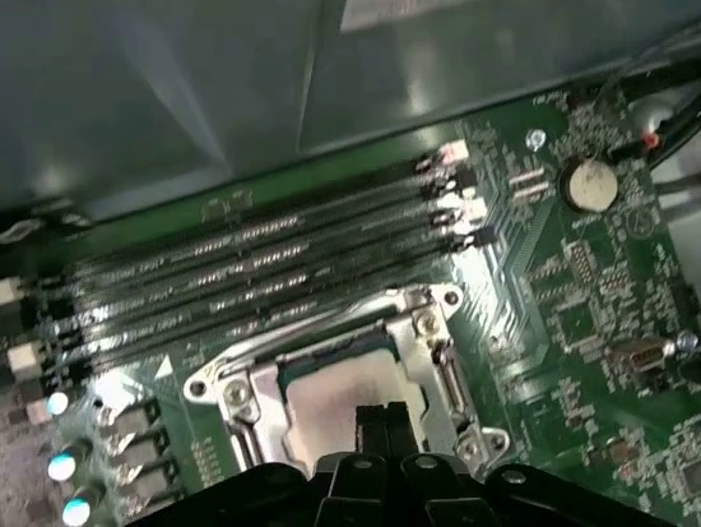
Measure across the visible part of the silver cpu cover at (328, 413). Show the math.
Actual size ≈ 8.2 cm
Opposite edges: (233, 444), (462, 372)
Apparent size = √((462 − 233)² + (444 − 372)²) = 240 px
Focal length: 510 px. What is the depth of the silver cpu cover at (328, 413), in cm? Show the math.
Depth = focal length × actual size / apparent size = 510 × 8.2 / 240 = 17.4 cm
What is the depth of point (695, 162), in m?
0.224
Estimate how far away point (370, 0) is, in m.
0.072
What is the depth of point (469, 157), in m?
0.191
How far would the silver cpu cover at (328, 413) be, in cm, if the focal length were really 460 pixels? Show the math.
Depth = focal length × actual size / apparent size = 460 × 8.2 / 240 = 15.7 cm
